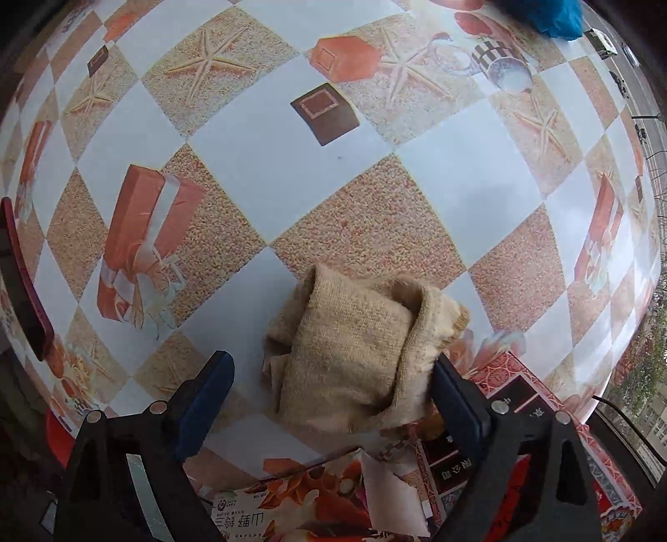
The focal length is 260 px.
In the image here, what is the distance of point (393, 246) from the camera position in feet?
0.35

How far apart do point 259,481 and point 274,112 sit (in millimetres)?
241

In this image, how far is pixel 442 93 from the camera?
85 millimetres

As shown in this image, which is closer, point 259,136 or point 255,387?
point 259,136

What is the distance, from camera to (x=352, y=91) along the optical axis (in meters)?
0.09

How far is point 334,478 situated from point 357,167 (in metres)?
0.17

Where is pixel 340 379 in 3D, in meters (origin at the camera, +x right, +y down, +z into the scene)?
(0.005, 0.036, 0.092)

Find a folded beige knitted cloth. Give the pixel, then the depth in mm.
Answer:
[354,350], 89 mm

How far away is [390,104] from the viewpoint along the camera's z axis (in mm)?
88

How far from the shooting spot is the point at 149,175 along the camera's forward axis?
0.09 meters

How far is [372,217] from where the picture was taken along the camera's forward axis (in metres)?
0.10

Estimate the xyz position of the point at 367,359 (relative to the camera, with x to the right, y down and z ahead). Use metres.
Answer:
(0.014, 0.027, 0.090)

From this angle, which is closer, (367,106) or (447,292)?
(367,106)

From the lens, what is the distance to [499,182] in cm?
9.7

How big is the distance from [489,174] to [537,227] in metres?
0.04

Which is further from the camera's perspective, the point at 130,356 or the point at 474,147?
the point at 130,356

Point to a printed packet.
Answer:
(291,508)

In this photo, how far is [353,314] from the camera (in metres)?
0.09

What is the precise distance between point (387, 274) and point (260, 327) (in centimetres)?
6.2
